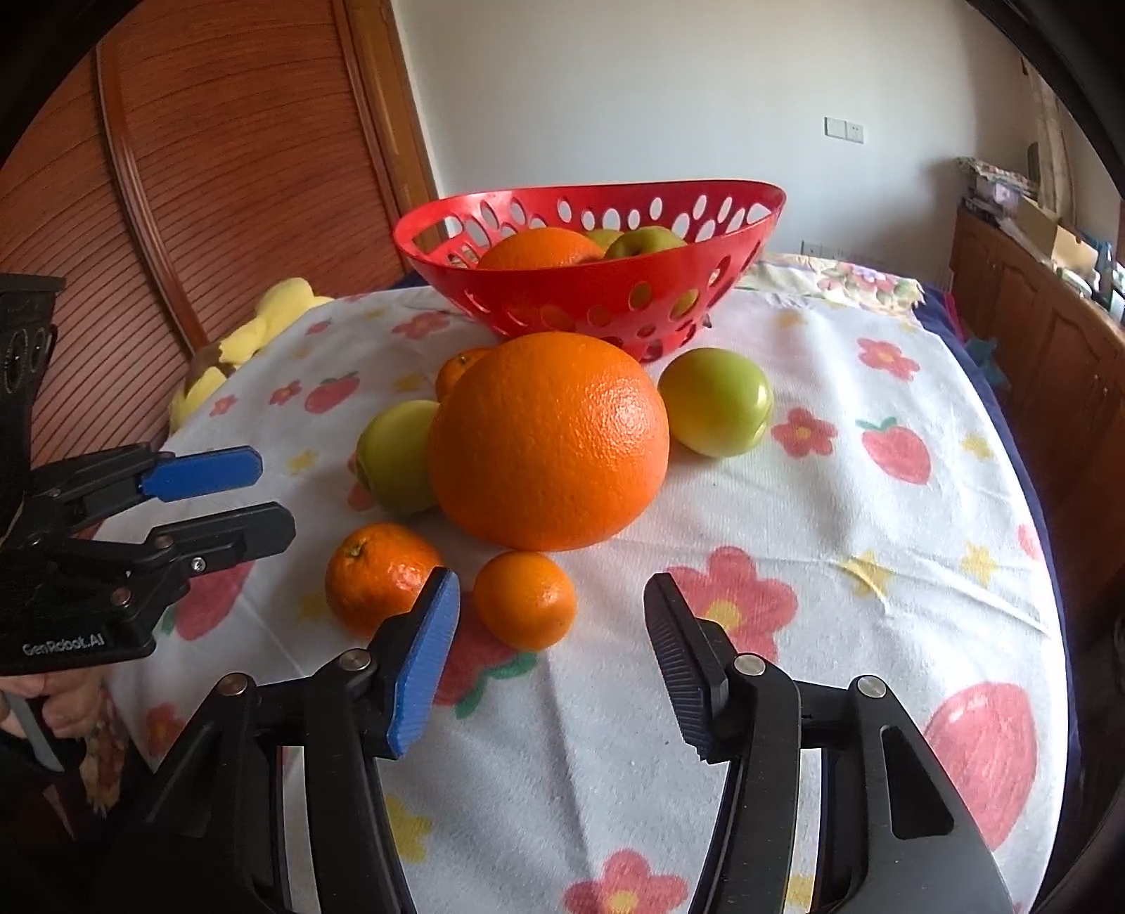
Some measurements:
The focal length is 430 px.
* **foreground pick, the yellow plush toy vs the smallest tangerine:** smallest tangerine
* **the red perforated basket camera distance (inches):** 7.0
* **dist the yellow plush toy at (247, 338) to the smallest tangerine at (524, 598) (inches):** 26.6
